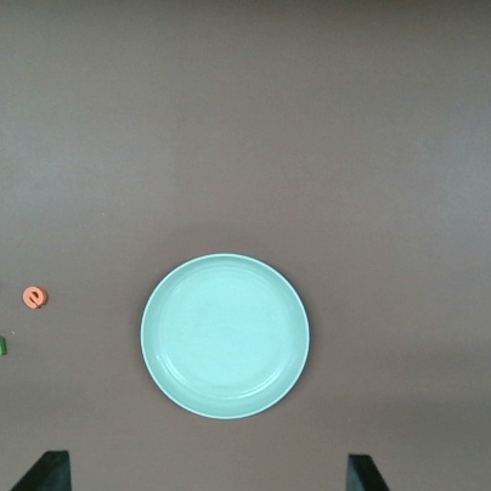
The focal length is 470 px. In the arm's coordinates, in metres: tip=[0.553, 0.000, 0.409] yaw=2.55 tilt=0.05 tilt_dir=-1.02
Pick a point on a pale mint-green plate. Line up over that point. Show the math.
Pale mint-green plate: at (225, 321)
Spot straight below the gripper: (246, 310)
Error right in the picture ≈ -0.025 m
Error up in the picture ≈ -0.012 m
Picture right, in the arm's axes = (cos(yaw), sin(yaw)) = (cos(2.55), sin(2.55)) = (-0.830, 0.558)
Picture up, in the arm's axes = (-sin(yaw), cos(yaw)) = (-0.558, -0.830)
Move = error right × picture right + error up × picture up = -0.025 × (-0.830, 0.558) + (-0.012) × (-0.558, -0.830) = (0.027, -0.004) m
New position = tip + move = (0.553, 0.000) + (0.027, -0.004) = (0.580, -0.004) m
Distance to move = √(0.027² + (-0.004)²) = 0.027 m
Lined up before moving (within 0.02 m)? 0.027 ≥ 0.02, so no
